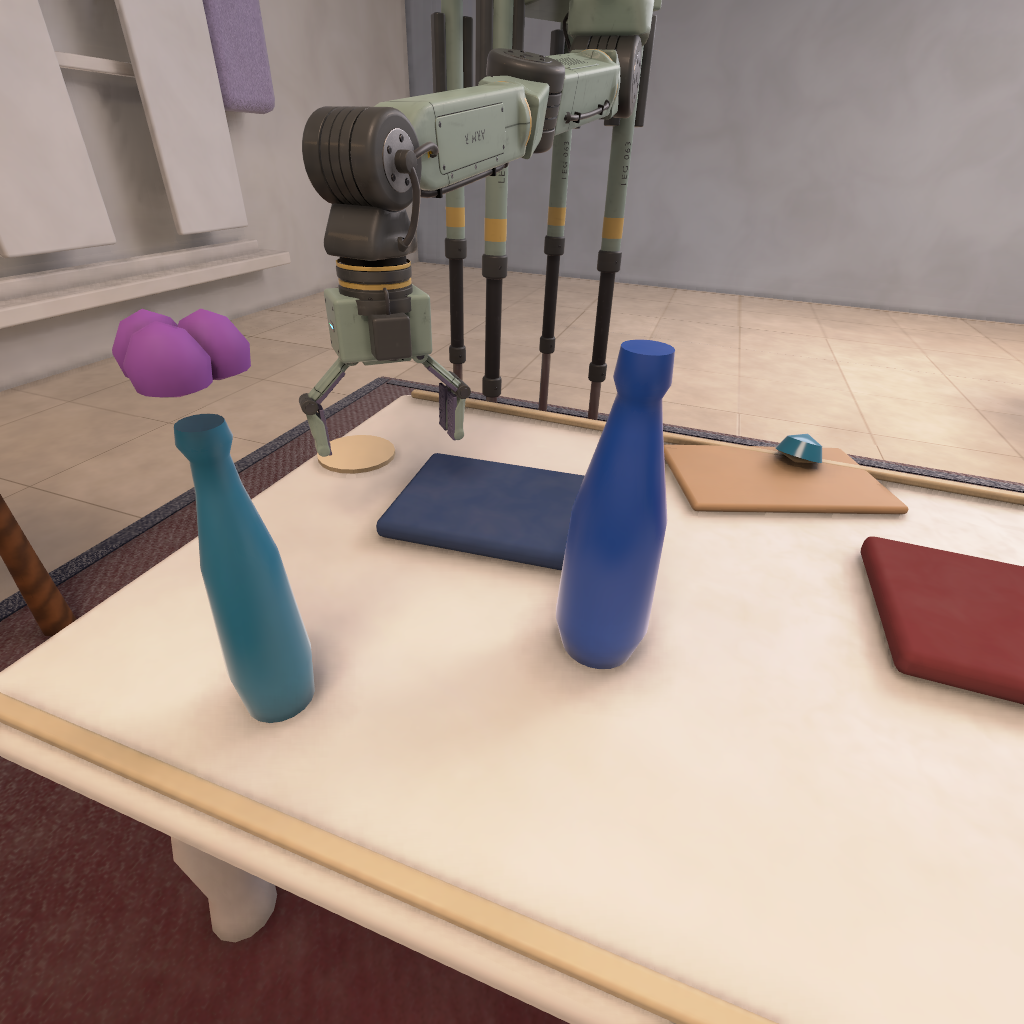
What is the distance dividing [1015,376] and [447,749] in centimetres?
334.3

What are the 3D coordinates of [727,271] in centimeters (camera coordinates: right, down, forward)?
(151.3, -168.9, 384.8)

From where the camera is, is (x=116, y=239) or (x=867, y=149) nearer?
(x=116, y=239)

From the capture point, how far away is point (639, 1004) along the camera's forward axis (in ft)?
0.856

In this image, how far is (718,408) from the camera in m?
2.101

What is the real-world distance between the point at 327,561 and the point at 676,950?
41.2 centimetres

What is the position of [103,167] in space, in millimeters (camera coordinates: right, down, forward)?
(-1605, -1354, 2154)

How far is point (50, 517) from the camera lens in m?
1.352

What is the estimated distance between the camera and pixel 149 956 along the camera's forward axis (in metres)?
0.624

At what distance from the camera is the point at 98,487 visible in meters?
1.474

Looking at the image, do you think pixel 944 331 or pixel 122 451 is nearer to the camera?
pixel 122 451

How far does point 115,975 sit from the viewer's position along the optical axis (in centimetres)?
60.9

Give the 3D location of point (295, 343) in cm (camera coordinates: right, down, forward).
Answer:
(-102.3, -79.6, 259.0)

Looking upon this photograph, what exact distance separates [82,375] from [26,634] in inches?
62.08

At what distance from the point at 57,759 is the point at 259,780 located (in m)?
0.139

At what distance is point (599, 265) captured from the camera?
1230 mm

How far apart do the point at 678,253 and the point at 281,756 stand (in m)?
4.267

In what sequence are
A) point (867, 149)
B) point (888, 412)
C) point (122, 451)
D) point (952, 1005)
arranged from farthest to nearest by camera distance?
1. point (867, 149)
2. point (888, 412)
3. point (122, 451)
4. point (952, 1005)

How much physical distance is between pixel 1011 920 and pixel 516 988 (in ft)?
0.903

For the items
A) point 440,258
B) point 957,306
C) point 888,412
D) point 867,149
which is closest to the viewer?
point 888,412

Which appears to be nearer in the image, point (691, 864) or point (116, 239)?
point (691, 864)

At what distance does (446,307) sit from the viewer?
328.1 cm

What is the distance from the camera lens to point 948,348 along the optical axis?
9.595 feet
